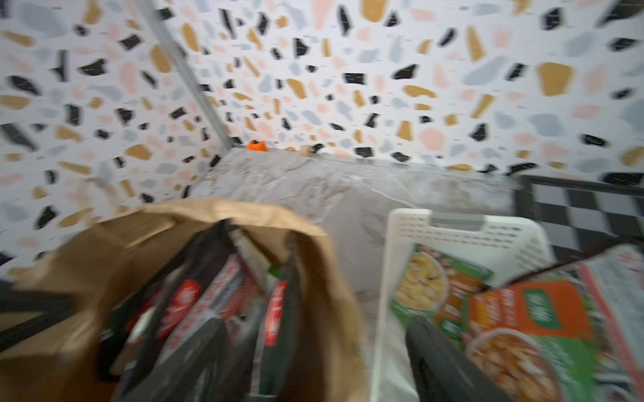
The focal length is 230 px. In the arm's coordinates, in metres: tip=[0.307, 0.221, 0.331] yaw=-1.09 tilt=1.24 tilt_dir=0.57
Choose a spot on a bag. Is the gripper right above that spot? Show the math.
Bag: at (110, 258)
Going straight down, the gripper lands: below the picture
Error right in the picture ≈ -0.201 m
Error up in the picture ≈ 0.075 m
Picture right, in the arm's axes = (cos(yaw), sin(yaw)) = (cos(-1.09), sin(-1.09)) = (0.462, -0.887)
Picture up, in the arm's axes = (-sin(yaw), cos(yaw)) = (0.887, 0.462)
Move = error right × picture right + error up × picture up = -0.201 × (0.462, -0.887) + 0.075 × (0.887, 0.462) = (-0.026, 0.213) m
New position = tip + move = (0.307, 0.221) + (-0.026, 0.213) = (0.281, 0.434) m
Distance to move = √((-0.026)² + 0.213²) = 0.215 m
Lined up (within 0.02 m)? 0.215 ≥ 0.02, so no
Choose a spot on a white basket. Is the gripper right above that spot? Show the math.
White basket: at (504, 243)
Going straight down, the gripper lands: below the picture
Error right in the picture ≈ 0.245 m
Error up in the picture ≈ 0.184 m
Picture right, in the arm's axes = (cos(yaw), sin(yaw)) = (cos(-1.09), sin(-1.09)) = (0.462, -0.887)
Picture up, in the arm's axes = (-sin(yaw), cos(yaw)) = (0.887, 0.462)
Move = error right × picture right + error up × picture up = 0.245 × (0.462, -0.887) + 0.184 × (0.887, 0.462) = (0.276, -0.132) m
New position = tip + move = (0.307, 0.221) + (0.276, -0.132) = (0.583, 0.089) m
Distance to move = √(0.276² + (-0.132)²) = 0.306 m
Lined up (within 0.02 m)? 0.306 ≥ 0.02, so no
